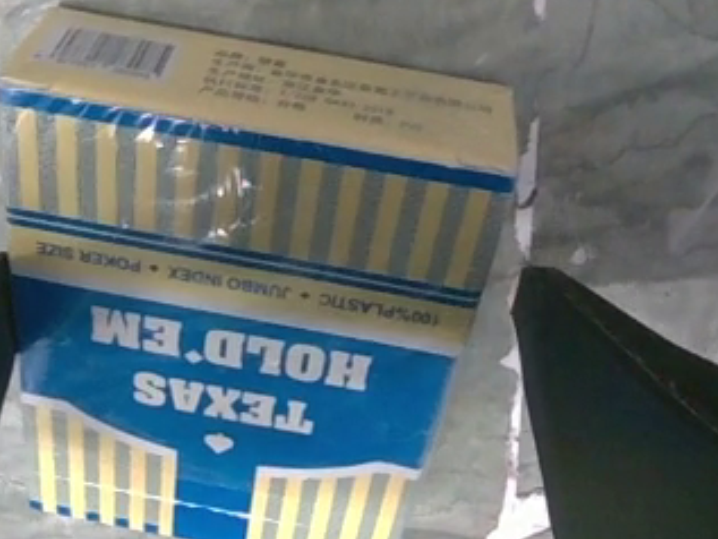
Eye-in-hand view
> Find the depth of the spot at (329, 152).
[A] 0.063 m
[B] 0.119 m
B
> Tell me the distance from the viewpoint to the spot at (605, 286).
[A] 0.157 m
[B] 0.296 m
A
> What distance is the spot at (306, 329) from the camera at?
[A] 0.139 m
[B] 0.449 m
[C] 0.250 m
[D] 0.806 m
A
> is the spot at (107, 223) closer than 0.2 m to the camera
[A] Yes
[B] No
A
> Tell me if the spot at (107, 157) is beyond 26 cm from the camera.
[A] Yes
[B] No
B
